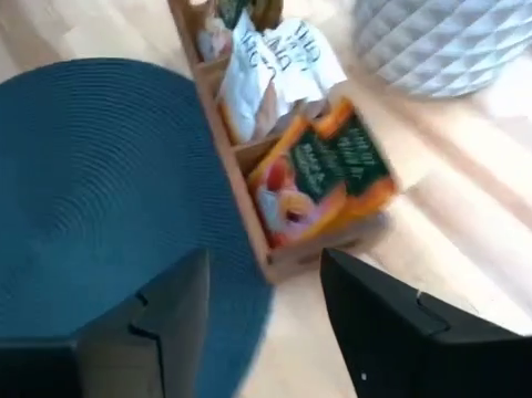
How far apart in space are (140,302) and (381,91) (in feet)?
0.90

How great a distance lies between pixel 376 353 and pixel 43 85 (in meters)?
0.37

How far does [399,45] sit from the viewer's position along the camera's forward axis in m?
0.25

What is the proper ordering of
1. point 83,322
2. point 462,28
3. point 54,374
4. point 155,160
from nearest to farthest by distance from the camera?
1. point 54,374
2. point 462,28
3. point 83,322
4. point 155,160

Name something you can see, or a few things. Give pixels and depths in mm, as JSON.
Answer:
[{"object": "white sachets", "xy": [271, 67], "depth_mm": 228}, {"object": "orange sachets", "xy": [321, 176], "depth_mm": 210}, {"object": "tea sachets", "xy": [247, 79], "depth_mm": 230}]

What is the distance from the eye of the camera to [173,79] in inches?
12.31

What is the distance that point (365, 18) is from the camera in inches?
10.13

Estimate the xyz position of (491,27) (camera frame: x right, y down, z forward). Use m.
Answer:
(0.129, -0.099, 0.217)

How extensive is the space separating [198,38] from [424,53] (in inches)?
6.70

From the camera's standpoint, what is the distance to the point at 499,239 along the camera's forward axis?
24.5 cm

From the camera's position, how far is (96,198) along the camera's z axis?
0.906 feet

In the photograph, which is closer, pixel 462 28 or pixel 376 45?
pixel 462 28

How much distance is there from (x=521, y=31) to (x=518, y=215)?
114 mm

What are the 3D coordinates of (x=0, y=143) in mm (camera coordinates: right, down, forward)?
(-242, -51, 304)

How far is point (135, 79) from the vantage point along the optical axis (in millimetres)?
317

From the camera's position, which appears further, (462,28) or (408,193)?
(408,193)

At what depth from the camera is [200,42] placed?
11.39 inches

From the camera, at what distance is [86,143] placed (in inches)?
11.64
